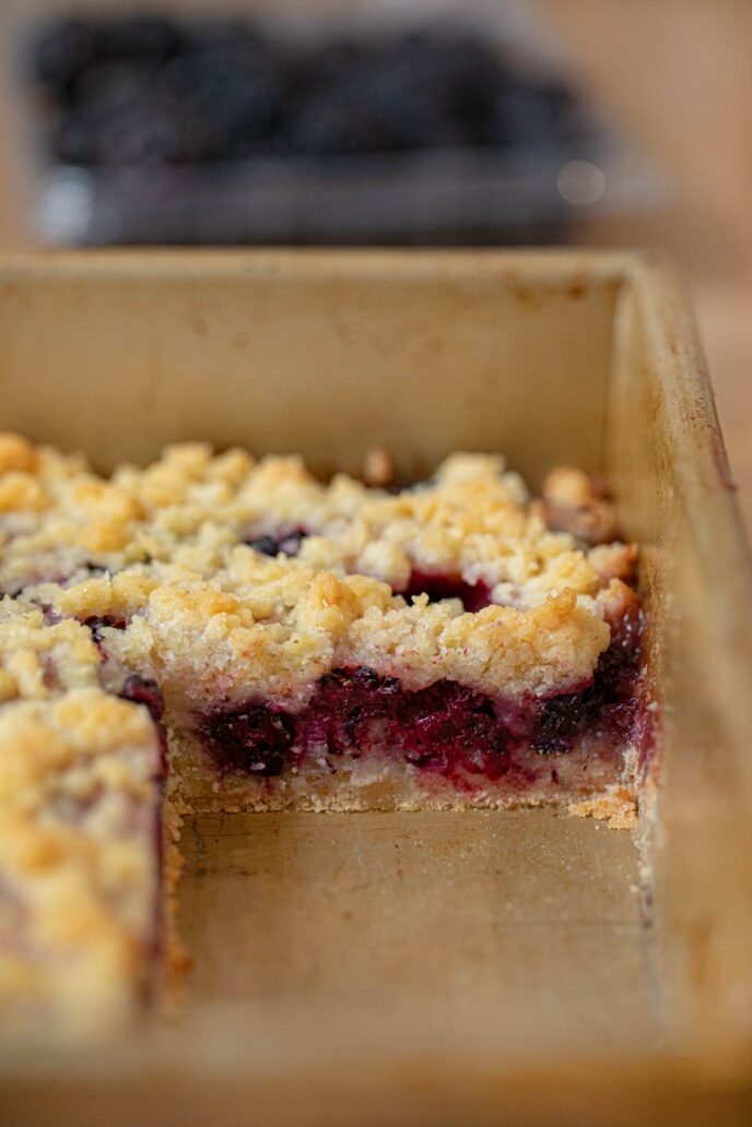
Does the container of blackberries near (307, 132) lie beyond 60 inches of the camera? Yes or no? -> no
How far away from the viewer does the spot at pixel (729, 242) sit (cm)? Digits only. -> 61.1
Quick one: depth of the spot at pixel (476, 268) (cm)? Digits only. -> 46.1
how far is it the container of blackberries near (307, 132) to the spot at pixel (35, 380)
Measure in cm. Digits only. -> 15.3
